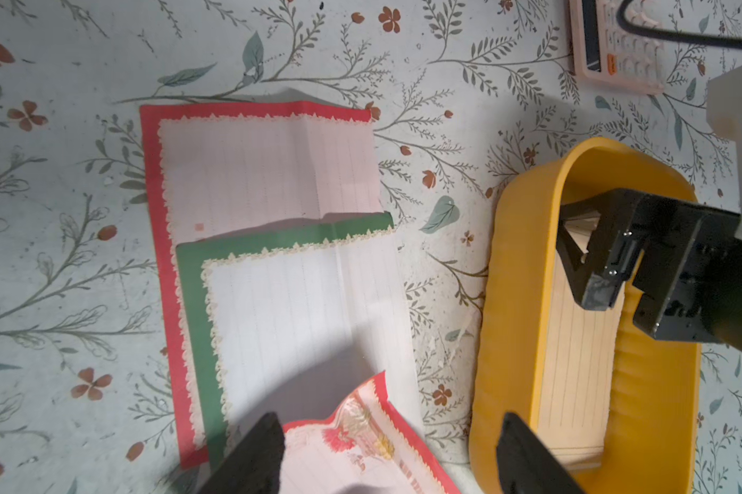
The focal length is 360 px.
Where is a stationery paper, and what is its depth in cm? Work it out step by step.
Location: (298, 315)
Endpoints: (192, 355), (409, 320)
Apparent span = √((409 - 192)² + (355 - 320)²) = 220 px
Actual span ≈ 12.0 cm
Distance = focal length × actual span / apparent span = 360 × 12.0 / 220 = 19.6 cm
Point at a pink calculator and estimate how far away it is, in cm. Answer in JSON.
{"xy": [614, 57], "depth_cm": 30.6}
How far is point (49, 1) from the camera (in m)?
0.159
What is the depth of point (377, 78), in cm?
22.7
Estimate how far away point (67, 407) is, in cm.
15.7
